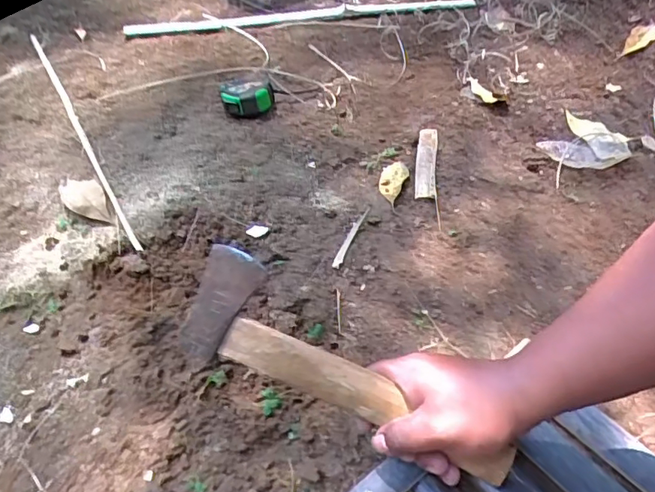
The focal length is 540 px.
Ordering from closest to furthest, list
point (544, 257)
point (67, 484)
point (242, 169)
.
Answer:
1. point (67, 484)
2. point (544, 257)
3. point (242, 169)

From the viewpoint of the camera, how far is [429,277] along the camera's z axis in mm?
589

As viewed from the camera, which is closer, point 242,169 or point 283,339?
point 283,339

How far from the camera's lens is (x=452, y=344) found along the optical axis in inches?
20.90

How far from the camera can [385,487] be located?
1.374ft

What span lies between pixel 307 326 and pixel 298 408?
87 mm

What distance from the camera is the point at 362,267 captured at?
0.606 meters

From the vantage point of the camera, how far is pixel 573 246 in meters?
0.603

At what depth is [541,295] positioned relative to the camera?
1.846 feet

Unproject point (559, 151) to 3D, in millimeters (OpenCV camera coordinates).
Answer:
(318, -129, 722)

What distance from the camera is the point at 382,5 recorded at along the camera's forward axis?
1.059m

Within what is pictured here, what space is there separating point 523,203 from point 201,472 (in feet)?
1.526

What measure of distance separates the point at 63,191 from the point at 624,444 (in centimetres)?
69.1

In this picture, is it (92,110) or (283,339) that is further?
(92,110)

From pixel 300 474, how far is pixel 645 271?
30.2 cm

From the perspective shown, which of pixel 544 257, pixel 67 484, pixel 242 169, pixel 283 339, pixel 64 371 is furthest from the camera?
pixel 242 169

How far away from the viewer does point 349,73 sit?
2.869 feet

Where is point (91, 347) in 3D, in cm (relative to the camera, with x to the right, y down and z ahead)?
(-23.4, 10.0, 55.1)

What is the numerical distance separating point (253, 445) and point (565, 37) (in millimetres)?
856

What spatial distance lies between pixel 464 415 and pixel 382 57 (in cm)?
69.6

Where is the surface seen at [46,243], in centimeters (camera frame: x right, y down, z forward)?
(-34.0, -0.3, 67.1)

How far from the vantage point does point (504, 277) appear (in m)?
0.580

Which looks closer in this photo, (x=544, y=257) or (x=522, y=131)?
(x=544, y=257)
